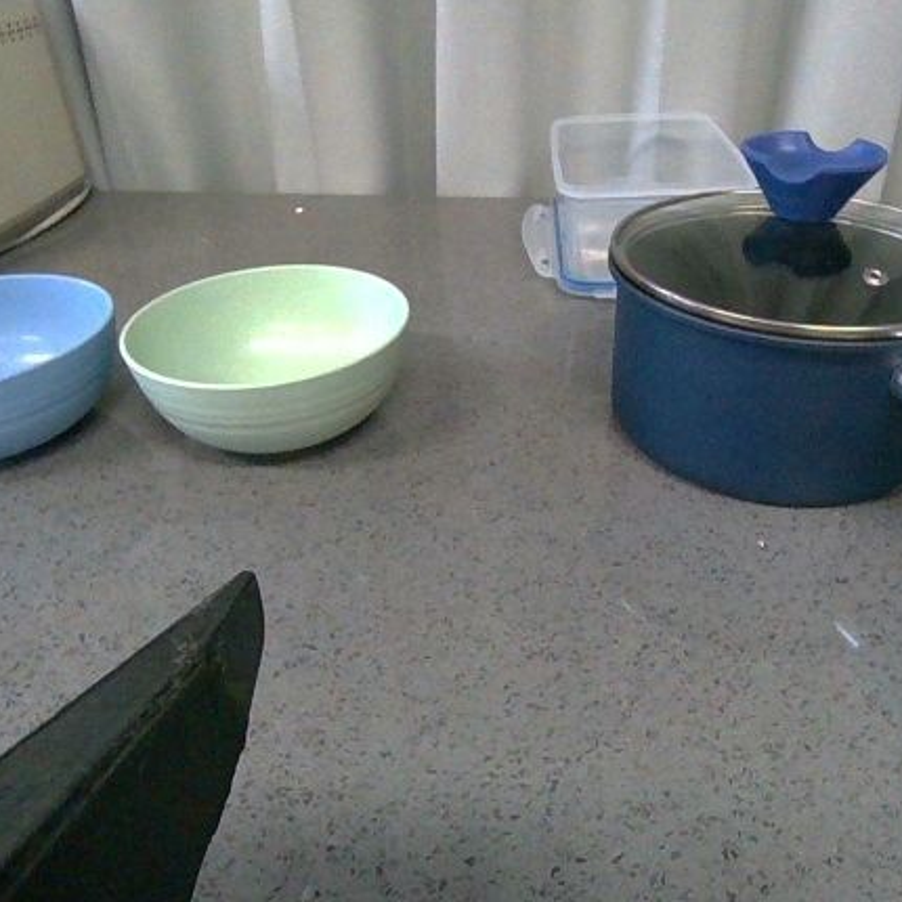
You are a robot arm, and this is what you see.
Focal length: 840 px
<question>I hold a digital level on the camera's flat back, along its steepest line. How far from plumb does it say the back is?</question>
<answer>Approximately 34°</answer>
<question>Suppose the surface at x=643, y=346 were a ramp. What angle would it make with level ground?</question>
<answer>Approximately 86°</answer>
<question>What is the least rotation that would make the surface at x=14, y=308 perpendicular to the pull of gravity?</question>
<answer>Approximately 61°</answer>
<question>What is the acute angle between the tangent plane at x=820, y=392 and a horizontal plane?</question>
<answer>Approximately 85°</answer>
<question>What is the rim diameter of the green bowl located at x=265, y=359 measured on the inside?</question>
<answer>Approximately 12.8 cm</answer>
